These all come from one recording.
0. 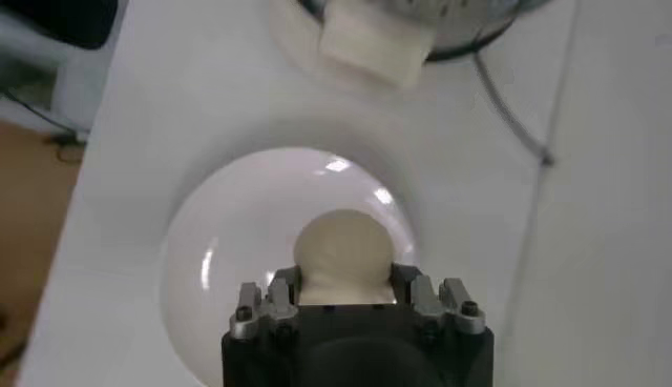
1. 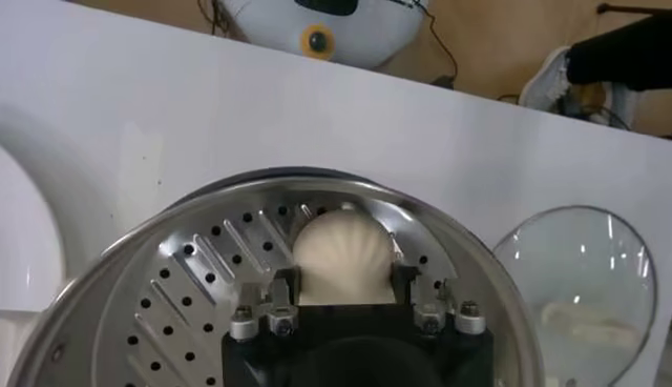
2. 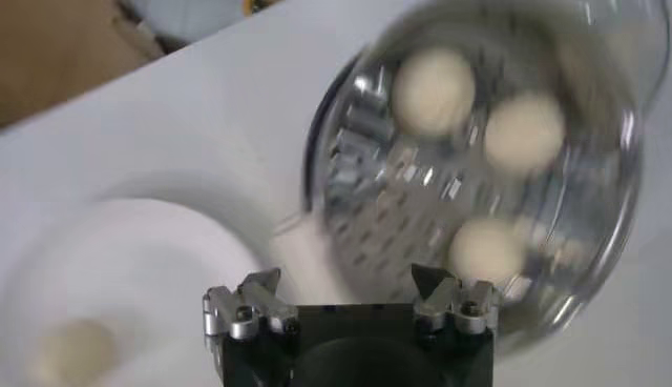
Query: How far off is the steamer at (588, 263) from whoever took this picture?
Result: 13.0 inches from the camera.
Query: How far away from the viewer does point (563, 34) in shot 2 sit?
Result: Roughly 11.5 inches.
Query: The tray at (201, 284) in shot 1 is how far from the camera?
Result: It's 9.6 inches away.
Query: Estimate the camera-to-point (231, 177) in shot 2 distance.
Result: It's about 17.7 inches away.
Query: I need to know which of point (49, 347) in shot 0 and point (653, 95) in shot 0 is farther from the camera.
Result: I'd go with point (653, 95) in shot 0.
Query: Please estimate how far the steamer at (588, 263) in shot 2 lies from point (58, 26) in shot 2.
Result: ~54.2 inches
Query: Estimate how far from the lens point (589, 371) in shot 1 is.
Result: About 18.5 inches.
